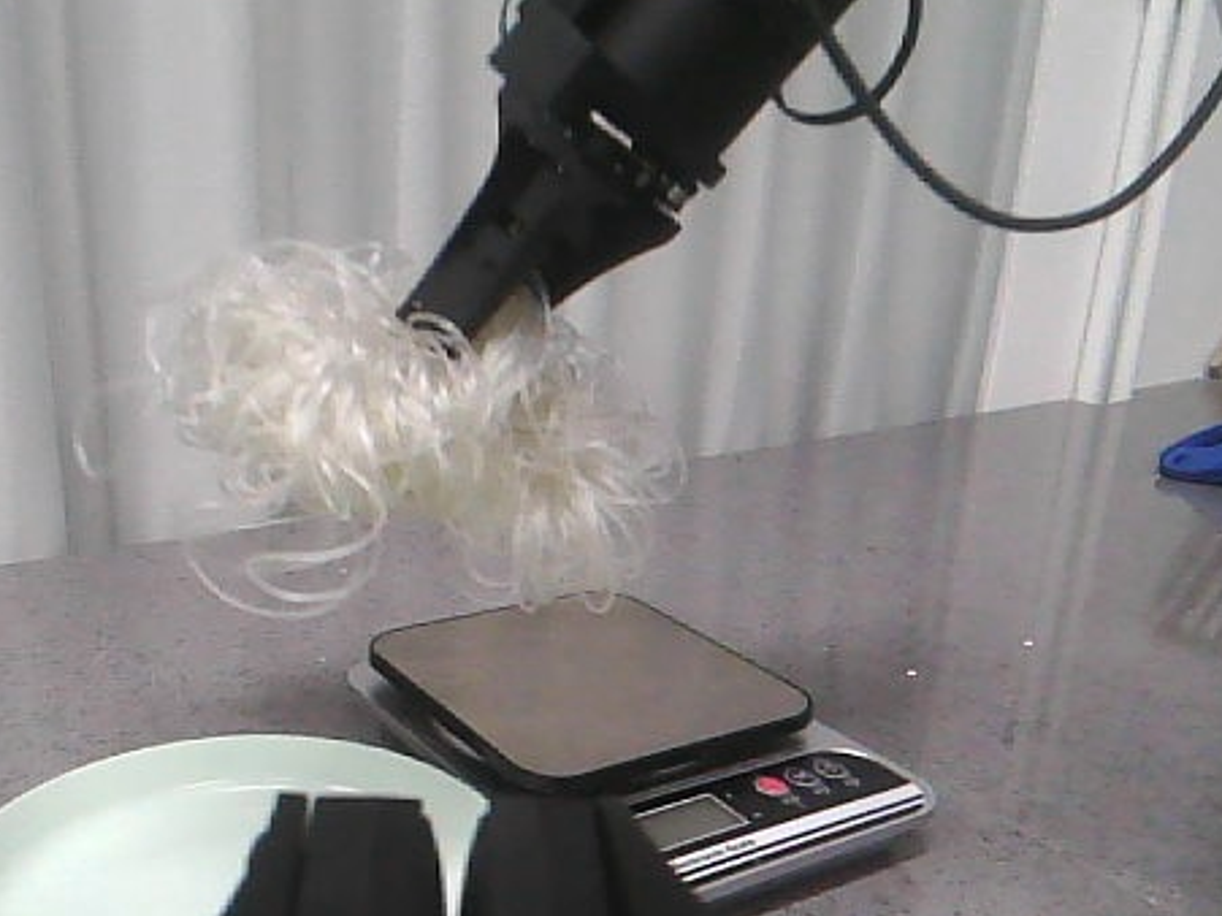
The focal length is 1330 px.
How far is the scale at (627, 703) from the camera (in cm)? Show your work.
Real size ≈ 20.7 cm
Opposite edges: (421, 625), (875, 852)
Size in the image = sqrt((875 - 421)^2 + (852 - 625)^2) = 508 px
Distance from the camera = focal length * real size / size in the image = 1330 * 20.7 / 508 = 54.2 cm
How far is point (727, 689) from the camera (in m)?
0.52
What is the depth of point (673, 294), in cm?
95.5
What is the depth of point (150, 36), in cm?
70.9
